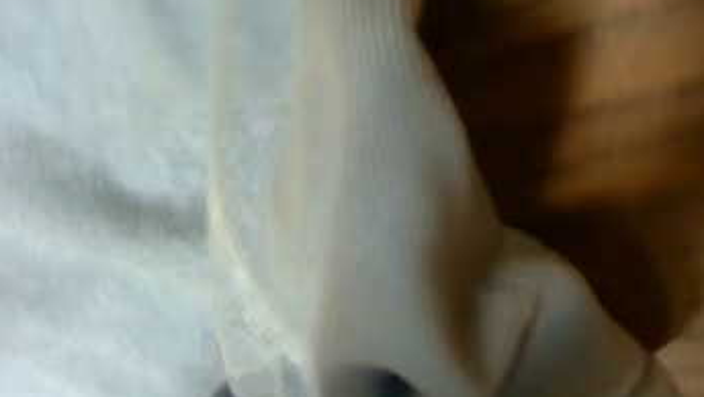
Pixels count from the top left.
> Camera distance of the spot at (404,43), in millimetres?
I'd estimate 92 mm.
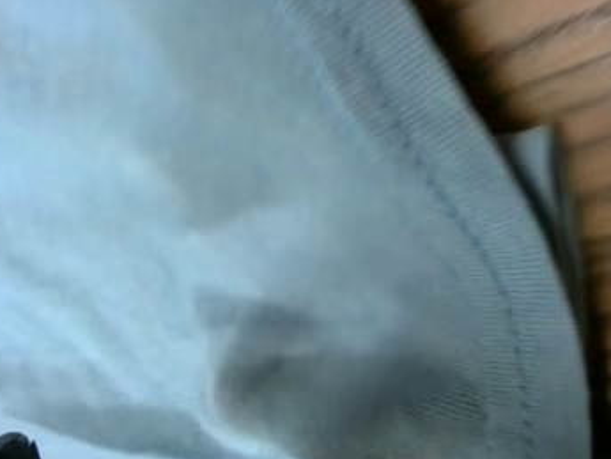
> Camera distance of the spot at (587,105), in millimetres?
I'd estimate 75 mm.
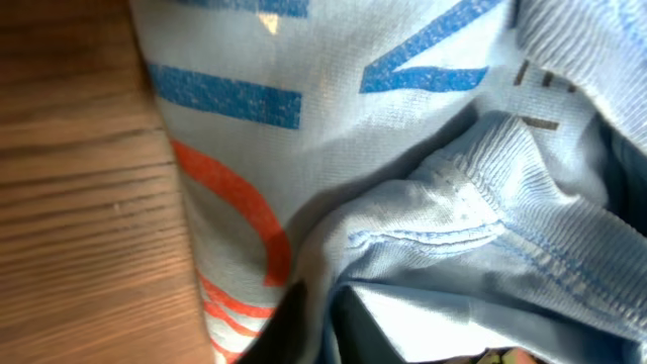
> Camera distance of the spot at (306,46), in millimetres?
I'd estimate 67 mm.
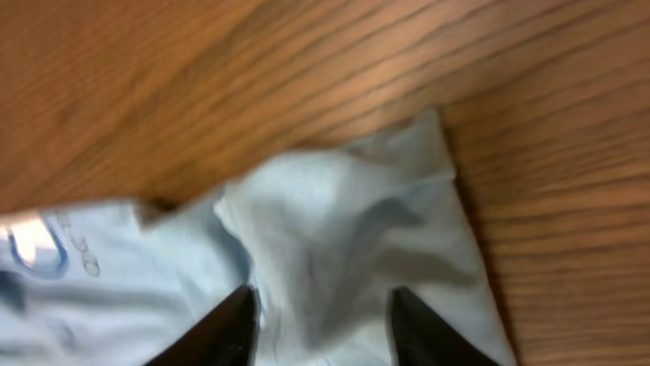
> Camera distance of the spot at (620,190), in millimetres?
I'd estimate 129 mm.
